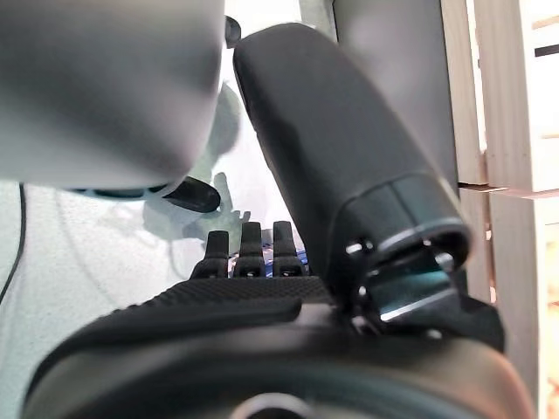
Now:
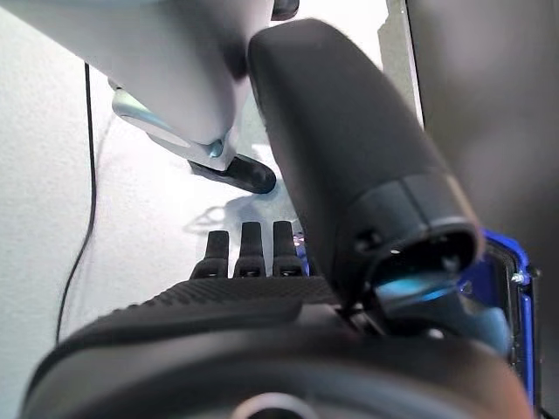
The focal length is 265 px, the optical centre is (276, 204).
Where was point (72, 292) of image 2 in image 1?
[1, 320]
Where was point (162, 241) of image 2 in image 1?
[101, 263]
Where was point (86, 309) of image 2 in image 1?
[17, 337]
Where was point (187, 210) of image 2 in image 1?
[128, 231]
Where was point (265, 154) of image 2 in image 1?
[211, 175]
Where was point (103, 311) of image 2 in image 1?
[36, 337]
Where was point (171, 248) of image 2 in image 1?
[111, 269]
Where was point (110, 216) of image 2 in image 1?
[42, 239]
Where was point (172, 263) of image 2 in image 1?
[112, 284]
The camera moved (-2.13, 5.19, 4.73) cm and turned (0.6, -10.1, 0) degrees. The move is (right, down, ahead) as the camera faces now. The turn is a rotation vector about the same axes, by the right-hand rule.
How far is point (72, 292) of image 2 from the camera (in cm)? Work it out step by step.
In image 1: (1, 320)
Lens distortion: too large to triangulate
Depth by eye ≈ 56.2 cm
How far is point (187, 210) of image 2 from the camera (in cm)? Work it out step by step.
In image 1: (128, 231)
Lens distortion: small
Corrected for the turn = (128, 231) rotated by (-0.6, 10.1, 0) degrees = (184, 232)
Disparity in y = 232 − 210 = 22 px
Pixels from centre = 232 − 204 = 28 px
Depth = (focal length × move down − pixels from centre × move ahead) ÷ disparity = (265 × 5.19 − 28 × 4.73) ÷ 22 = (1375.35 − 132.44) ÷ 22 = 1242.91 ÷ 22 = 56.5 cm
